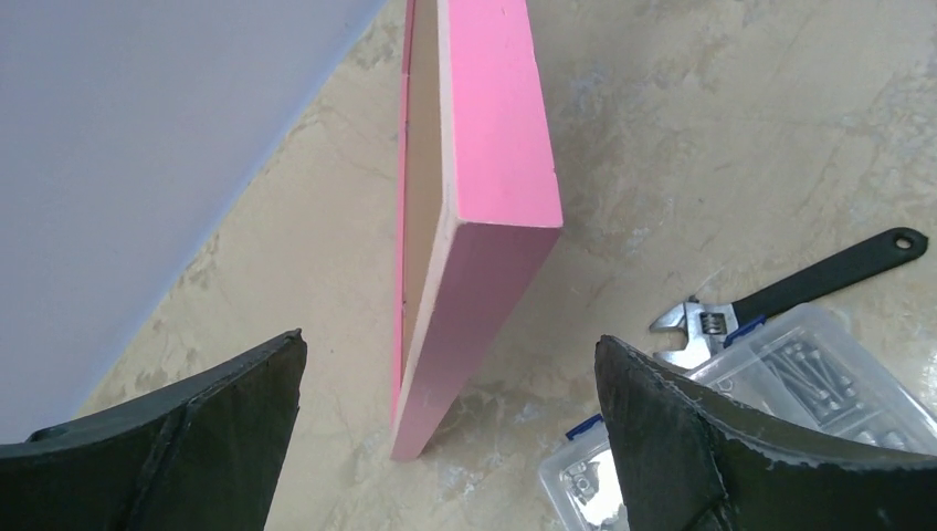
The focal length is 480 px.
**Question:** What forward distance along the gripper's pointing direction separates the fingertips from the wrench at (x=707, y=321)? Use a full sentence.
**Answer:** Along the tool axis, the wrench at (x=707, y=321) sits beyond the tool tip by 11.3 cm.

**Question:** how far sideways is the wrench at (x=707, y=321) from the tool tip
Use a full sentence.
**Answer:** The arm's lateral step to align the jaws with the wrench at (x=707, y=321) is 17.1 cm right.

